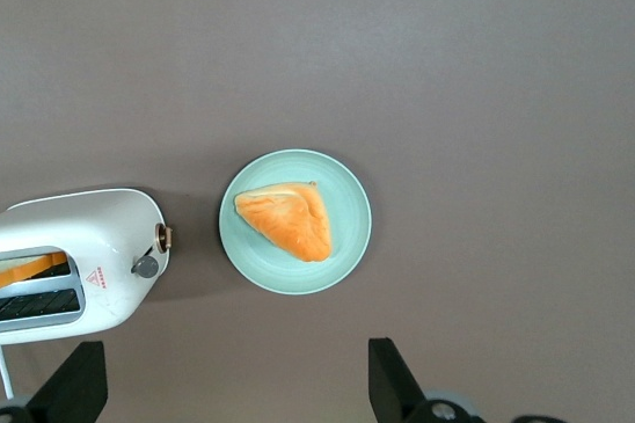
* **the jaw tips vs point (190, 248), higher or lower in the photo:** lower
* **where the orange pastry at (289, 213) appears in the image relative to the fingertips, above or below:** above
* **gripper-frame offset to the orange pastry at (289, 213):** 3 centimetres right, then 4 centimetres down, then 41 centimetres forward
